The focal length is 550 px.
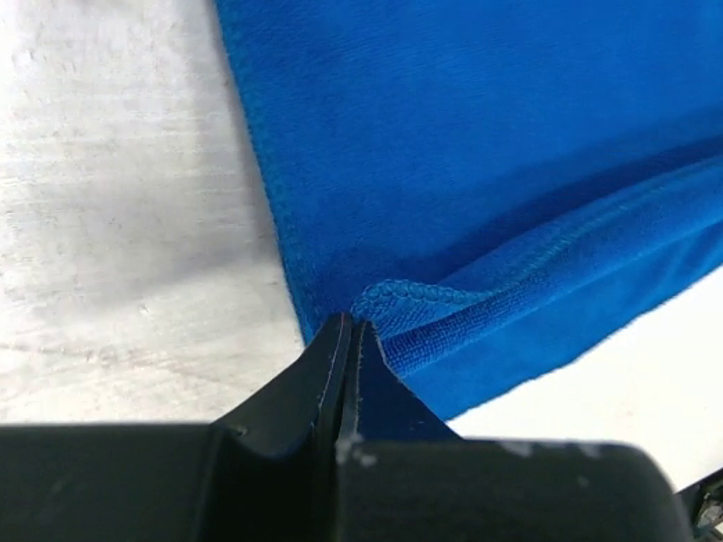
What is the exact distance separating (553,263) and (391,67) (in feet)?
0.34

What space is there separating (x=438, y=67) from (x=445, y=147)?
28 millimetres

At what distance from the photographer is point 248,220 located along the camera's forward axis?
173mm

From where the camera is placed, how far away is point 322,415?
0.267ft

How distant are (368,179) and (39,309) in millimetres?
108

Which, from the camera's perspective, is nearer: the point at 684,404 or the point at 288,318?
the point at 288,318

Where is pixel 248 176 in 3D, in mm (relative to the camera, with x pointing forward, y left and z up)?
(167, 35, 29)

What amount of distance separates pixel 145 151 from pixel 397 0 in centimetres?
8.9

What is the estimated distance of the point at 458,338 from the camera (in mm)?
189

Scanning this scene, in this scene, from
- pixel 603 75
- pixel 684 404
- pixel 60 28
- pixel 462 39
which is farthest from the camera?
pixel 684 404

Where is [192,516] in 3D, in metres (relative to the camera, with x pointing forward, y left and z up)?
(0.033, 0.010, -0.015)

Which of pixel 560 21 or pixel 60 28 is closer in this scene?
pixel 60 28

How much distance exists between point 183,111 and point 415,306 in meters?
0.09

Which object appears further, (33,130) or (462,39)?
(462,39)

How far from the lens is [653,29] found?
0.727ft

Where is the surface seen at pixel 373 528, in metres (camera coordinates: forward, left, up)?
(0.030, -0.001, -0.014)

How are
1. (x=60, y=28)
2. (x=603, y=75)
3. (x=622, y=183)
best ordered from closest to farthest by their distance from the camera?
(x=60, y=28) < (x=603, y=75) < (x=622, y=183)

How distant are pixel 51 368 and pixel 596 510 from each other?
0.17 metres

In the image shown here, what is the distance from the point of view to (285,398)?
89 mm

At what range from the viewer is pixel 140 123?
0.15 meters

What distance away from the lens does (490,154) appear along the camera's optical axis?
0.679 ft

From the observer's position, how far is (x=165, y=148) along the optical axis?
153mm

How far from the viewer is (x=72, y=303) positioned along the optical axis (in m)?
0.16
